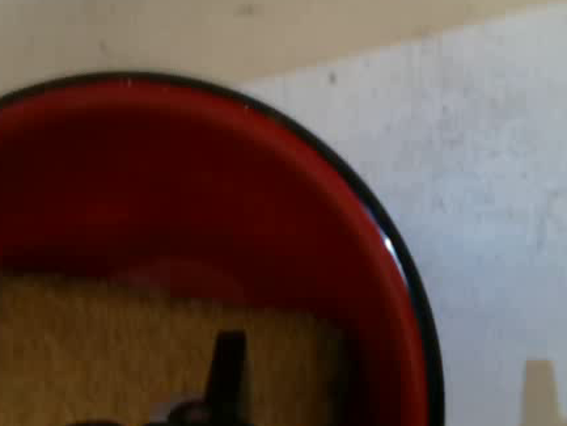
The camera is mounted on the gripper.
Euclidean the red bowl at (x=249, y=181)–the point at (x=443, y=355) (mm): 80
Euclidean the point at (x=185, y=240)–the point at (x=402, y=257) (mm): 83
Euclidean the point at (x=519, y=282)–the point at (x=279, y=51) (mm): 103
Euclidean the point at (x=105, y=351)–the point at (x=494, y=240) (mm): 117
